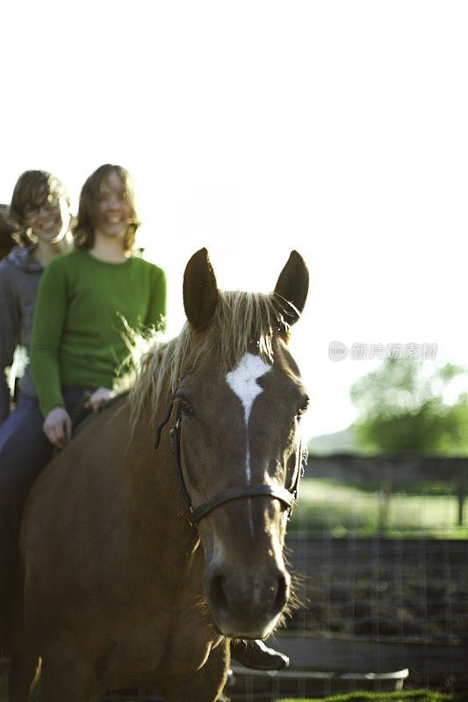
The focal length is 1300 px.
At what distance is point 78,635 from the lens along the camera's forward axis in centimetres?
500

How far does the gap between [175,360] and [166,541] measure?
67 cm

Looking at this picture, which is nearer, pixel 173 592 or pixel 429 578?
pixel 173 592

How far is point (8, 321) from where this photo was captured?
6.97 m

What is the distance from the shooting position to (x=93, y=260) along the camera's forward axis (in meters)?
6.32

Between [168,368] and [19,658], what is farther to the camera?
[19,658]

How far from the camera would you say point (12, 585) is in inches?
234

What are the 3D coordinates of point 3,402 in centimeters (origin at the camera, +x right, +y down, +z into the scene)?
(-122, 27, 689)

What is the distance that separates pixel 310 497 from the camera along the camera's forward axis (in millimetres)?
26625

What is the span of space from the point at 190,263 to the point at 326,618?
24.8 feet

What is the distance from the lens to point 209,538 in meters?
3.79

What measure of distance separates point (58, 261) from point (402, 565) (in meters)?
8.53

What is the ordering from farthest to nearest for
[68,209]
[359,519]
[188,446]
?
1. [359,519]
2. [68,209]
3. [188,446]

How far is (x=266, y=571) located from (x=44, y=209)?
4014mm

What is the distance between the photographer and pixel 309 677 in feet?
26.6

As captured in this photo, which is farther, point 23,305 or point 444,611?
point 444,611

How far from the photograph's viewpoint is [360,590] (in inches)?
527

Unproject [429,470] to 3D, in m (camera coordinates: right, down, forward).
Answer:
(2.63, 1.61, 17.53)

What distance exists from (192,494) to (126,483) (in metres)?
1.07

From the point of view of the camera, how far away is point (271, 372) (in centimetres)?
403

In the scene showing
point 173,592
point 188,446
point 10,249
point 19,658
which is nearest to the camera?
point 188,446

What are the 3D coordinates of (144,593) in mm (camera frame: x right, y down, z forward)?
(-331, 897, 4820)

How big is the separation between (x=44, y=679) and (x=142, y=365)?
130cm
